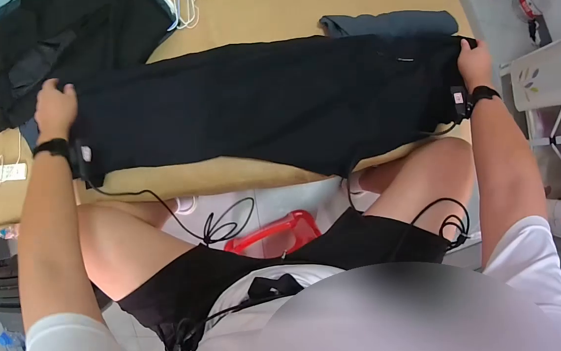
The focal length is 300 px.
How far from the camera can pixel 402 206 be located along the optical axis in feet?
1.817

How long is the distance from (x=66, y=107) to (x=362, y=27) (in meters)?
0.628

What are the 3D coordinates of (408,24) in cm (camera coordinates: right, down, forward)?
(31.1, -35.5, 60.5)

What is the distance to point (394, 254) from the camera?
1.685 ft

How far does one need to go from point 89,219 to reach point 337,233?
50.0 cm

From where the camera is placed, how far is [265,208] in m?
1.056

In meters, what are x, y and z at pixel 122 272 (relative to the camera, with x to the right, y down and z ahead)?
(-0.284, 0.177, 0.475)

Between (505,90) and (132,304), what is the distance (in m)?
1.590

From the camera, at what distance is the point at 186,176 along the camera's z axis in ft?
2.091

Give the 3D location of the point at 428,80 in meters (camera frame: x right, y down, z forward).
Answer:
(0.326, -0.206, 0.580)

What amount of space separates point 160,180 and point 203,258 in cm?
20.5

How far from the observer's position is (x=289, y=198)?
104.3 cm

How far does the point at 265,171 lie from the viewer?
0.643 meters

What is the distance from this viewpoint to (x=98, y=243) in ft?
1.556

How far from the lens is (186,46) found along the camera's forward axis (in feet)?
1.995

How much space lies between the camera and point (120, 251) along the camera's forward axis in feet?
1.586

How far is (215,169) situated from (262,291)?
0.957ft

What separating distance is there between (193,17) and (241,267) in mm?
564
